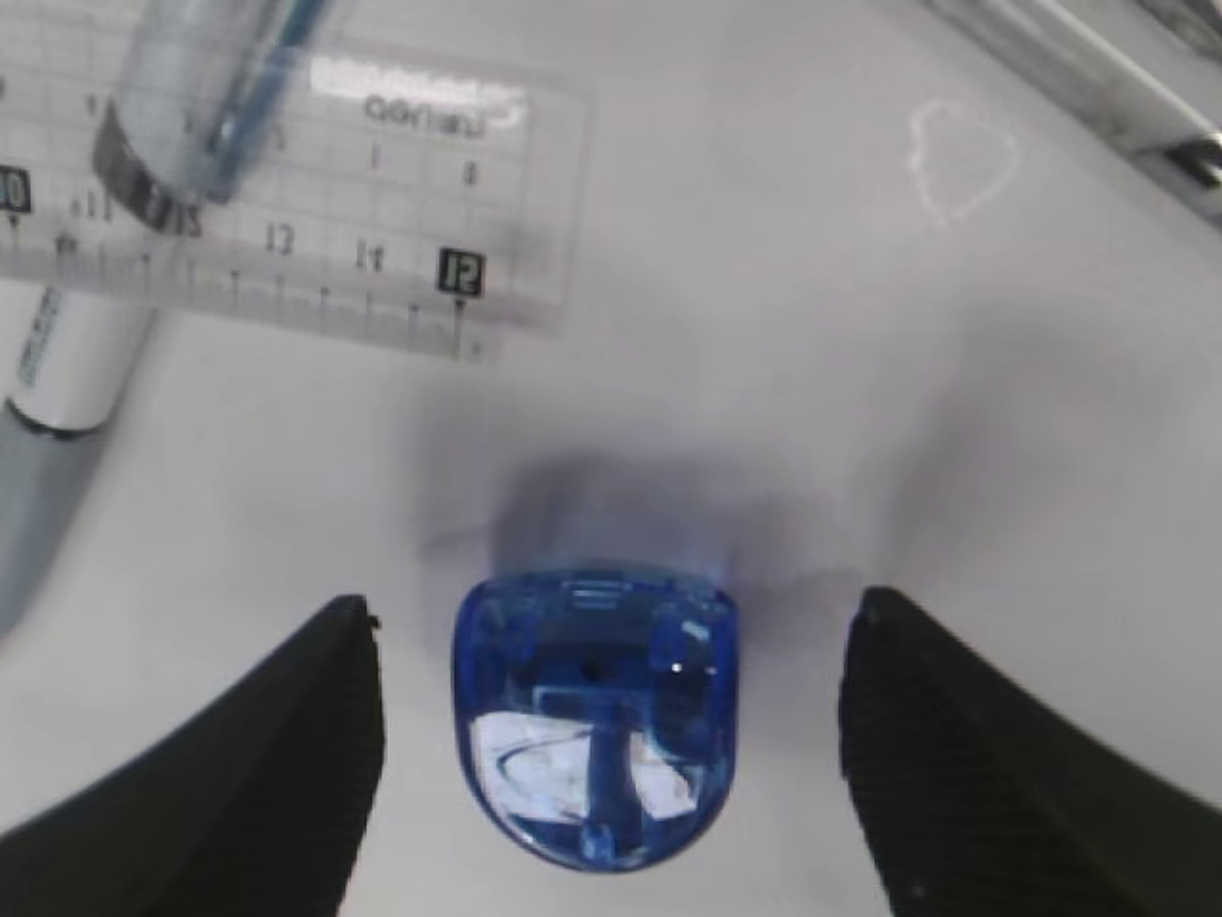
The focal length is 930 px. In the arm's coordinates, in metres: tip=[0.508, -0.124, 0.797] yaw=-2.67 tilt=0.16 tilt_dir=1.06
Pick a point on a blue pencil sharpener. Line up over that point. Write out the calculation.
Blue pencil sharpener: pixel (594, 711)
Going straight down, the gripper lands at: (606, 619)
Offset right in the picture: about -0.001 m
Offset up in the picture: about -0.008 m
Picture right, in the arm's axes = (cos(yaw), sin(yaw)) = (cos(-2.67), sin(-2.67)) = (-0.891, -0.454)
Picture up, in the arm's axes = (-sin(yaw), cos(yaw)) = (0.454, -0.891)
Move = offset right * picture right + offset up * picture up = -0.001 * (-0.891, -0.454) + (-0.008) * (0.454, -0.891) = (-0.003, 0.008) m
New position = tip + move = (0.508, -0.124) + (-0.003, 0.008) = (0.505, -0.116) m
Length of the move = sqrt((-0.003)^2 + 0.008^2) = 0.009 m
Lined up to begin with (within 0.02 m)? 0.009 < 0.02, so yes
